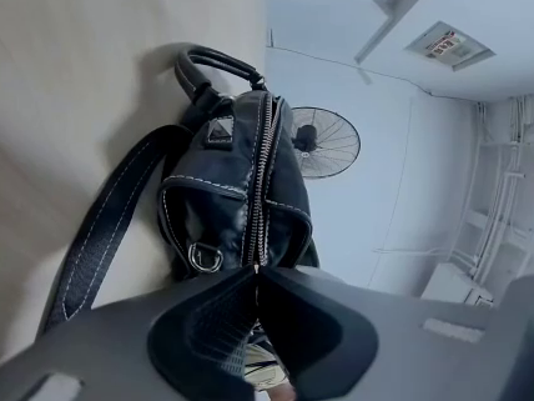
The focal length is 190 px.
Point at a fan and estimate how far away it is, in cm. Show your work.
Pixel: (327, 143)
Opposite edges: (325, 110), (325, 176)
Size in the image = 176 - 110 = 66 px
True size ~ 47.8 cm
Depth = focal length * true size / size in the image = 190 * 47.8 / 66 = 137.6 cm
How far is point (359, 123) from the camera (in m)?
1.477
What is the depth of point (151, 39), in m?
0.115
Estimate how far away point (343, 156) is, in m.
1.267
